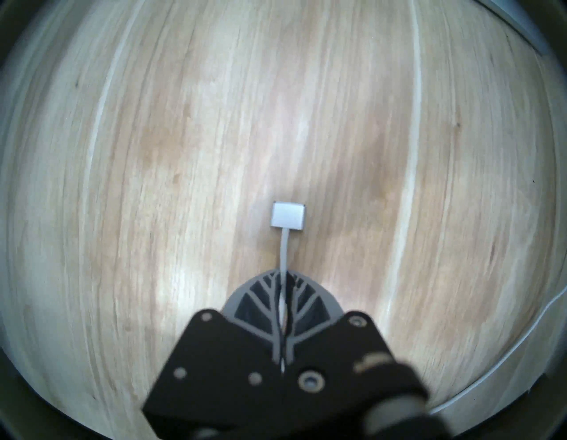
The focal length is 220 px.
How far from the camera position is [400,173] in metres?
0.117

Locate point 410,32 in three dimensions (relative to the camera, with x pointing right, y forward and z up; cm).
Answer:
(8.5, 11.5, 11.9)

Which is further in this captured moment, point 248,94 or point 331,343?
point 248,94

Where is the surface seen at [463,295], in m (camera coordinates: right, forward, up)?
(0.116, 0.118, -0.052)

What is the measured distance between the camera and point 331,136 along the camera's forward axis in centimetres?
11.7

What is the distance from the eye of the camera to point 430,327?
0.389 ft

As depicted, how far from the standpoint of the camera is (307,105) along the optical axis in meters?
0.117

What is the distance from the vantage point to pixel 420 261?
0.118 metres

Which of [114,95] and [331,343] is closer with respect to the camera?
[331,343]

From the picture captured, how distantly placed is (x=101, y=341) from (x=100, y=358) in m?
0.017

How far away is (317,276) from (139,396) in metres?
0.155

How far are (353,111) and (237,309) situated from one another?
0.116 meters

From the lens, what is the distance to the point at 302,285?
0.097 meters

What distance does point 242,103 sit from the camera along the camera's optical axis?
0.384ft

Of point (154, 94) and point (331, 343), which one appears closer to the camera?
point (331, 343)

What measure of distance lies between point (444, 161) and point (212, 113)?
0.139 metres

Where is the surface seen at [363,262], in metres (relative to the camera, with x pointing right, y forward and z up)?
(0.047, 0.118, -0.027)

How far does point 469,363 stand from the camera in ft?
0.390

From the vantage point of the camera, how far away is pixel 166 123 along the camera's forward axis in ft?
0.387

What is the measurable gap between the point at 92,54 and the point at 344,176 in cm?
19.9

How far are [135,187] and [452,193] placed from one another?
18.8 cm
